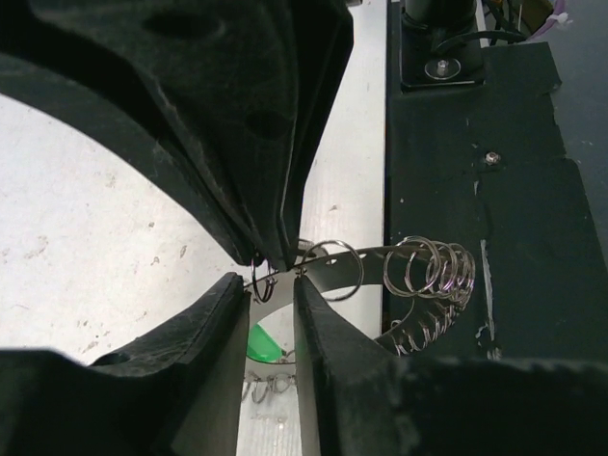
farther from viewpoint point (392, 313) vs point (428, 276): point (392, 313)
point (364, 210) ↔ point (43, 325) distance: 268 mm
more distant: point (93, 353) or point (594, 25): point (594, 25)
